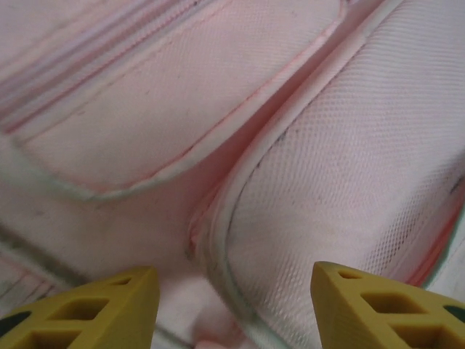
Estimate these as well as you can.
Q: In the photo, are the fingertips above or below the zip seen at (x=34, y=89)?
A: Below.
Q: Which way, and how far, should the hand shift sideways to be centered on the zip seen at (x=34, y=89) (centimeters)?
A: 5.0 cm left.
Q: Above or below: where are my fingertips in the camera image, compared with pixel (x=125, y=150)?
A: Below.
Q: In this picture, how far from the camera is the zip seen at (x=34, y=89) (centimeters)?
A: 6.9 cm.
